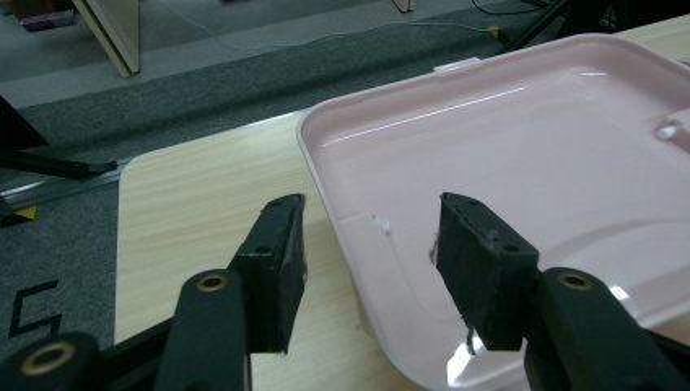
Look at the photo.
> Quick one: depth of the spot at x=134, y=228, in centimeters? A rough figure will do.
27 cm
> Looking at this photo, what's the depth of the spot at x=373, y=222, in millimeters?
176 mm
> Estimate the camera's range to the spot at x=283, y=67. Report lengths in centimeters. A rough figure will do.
130 cm
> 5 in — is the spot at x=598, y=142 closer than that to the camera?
No
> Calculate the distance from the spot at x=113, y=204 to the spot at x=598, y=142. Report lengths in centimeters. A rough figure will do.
114 cm
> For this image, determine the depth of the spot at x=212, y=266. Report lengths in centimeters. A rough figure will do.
25 cm
